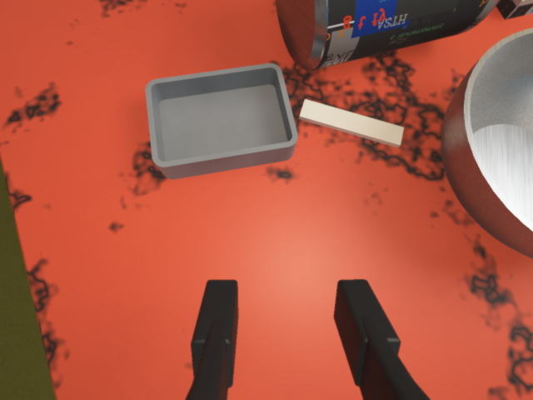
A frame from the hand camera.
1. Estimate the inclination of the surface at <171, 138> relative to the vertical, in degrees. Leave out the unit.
90
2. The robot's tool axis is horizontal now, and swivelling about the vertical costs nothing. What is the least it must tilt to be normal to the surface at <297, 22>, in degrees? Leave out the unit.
0
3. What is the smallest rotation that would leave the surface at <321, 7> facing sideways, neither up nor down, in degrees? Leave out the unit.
25
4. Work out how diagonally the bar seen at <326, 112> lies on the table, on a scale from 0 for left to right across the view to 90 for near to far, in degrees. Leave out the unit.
17
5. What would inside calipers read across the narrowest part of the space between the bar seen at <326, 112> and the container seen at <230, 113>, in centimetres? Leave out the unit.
0.8
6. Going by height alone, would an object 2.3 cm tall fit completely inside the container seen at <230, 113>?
No.
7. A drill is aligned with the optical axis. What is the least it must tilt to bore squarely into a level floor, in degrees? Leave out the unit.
17
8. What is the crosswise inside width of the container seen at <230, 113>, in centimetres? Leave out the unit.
4.9
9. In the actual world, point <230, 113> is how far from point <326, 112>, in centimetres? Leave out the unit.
5.9
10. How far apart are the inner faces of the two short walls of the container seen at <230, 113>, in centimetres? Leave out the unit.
7.2
